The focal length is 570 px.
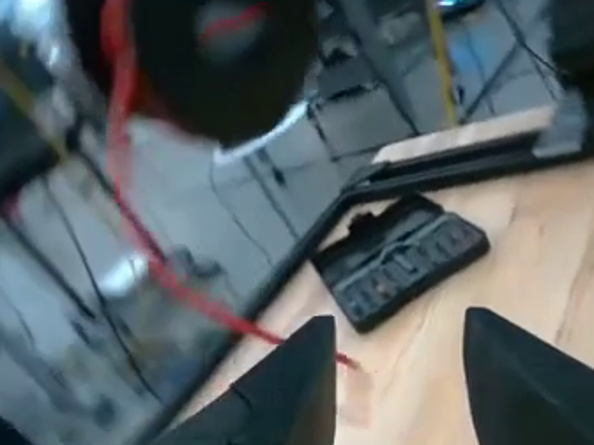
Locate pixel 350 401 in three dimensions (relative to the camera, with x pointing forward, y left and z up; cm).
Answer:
(49.1, -4.7, -15.6)

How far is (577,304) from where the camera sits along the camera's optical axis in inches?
17.31

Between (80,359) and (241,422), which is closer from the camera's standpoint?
(241,422)

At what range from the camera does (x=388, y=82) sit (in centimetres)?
313.9

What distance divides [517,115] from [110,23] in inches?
29.01

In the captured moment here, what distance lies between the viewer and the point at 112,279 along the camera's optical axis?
318.3 centimetres

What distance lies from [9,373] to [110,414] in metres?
0.612

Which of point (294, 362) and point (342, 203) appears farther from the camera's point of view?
point (342, 203)

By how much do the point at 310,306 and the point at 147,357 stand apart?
219.3 cm

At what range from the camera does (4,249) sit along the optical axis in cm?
295.9

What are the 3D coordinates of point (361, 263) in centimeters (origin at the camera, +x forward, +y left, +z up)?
(65.2, -7.5, -4.8)

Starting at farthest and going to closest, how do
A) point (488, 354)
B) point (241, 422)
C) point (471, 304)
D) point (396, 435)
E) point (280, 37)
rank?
point (471, 304) → point (396, 435) → point (280, 37) → point (488, 354) → point (241, 422)

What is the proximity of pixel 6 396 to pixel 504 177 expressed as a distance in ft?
8.713

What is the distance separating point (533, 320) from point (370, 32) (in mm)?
2786

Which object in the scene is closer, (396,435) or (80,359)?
(396,435)

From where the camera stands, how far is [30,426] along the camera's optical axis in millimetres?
2671

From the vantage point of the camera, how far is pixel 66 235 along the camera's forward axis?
10.204 ft

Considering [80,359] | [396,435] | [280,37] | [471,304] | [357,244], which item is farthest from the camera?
[80,359]

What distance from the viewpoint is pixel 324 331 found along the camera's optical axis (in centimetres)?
9.5

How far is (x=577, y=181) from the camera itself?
591 mm

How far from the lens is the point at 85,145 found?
3045 millimetres

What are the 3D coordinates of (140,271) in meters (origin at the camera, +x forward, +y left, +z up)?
(3.153, 0.828, -0.264)

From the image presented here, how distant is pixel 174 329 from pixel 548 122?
2.386 m
